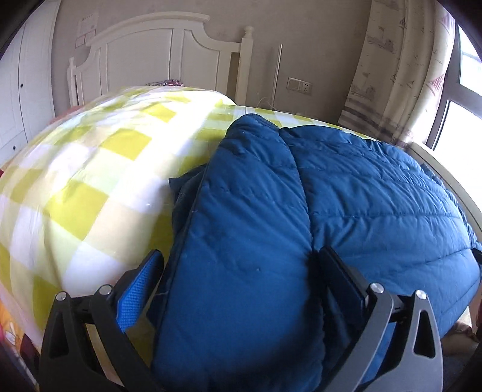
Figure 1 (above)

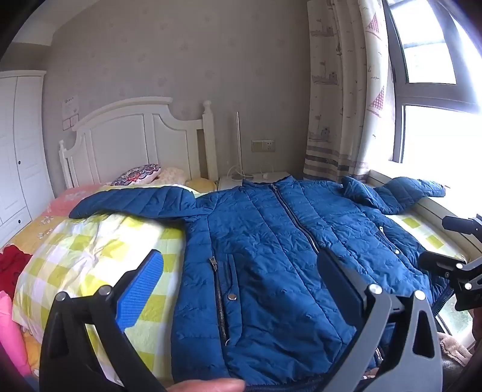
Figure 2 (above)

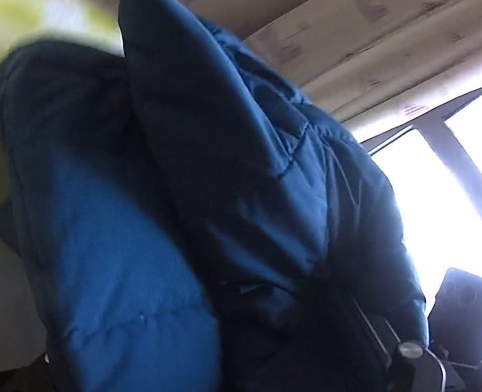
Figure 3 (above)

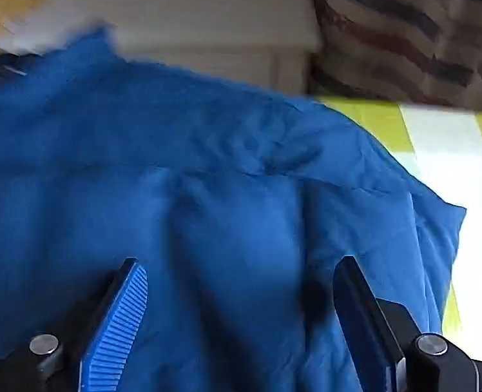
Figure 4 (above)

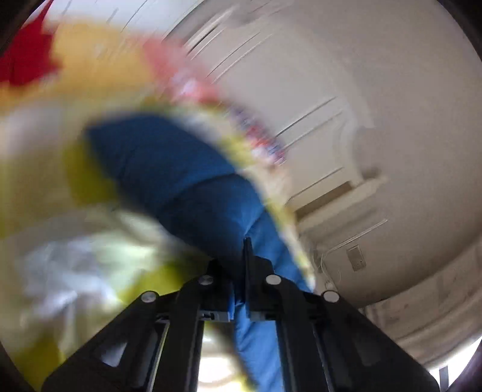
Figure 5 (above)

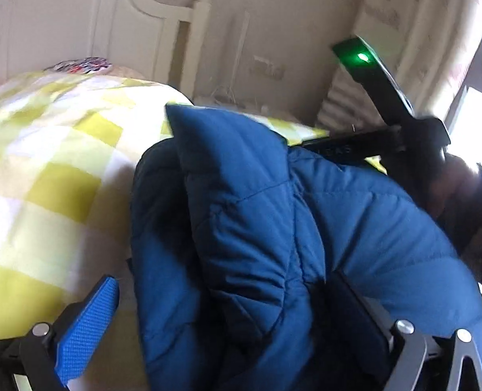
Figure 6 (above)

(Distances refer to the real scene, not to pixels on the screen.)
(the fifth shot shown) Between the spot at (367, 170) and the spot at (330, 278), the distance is 62 centimeters.
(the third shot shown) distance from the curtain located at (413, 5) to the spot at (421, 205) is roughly 72 centimeters
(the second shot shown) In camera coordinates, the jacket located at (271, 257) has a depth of 32 centimeters.
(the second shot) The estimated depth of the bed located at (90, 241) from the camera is 34 centimeters.
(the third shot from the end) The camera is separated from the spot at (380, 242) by 14 centimeters.
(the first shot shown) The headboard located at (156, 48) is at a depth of 79 centimeters.
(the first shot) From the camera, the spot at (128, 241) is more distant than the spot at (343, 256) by 3 centimeters.
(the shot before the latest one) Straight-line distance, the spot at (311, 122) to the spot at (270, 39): 58 centimeters.
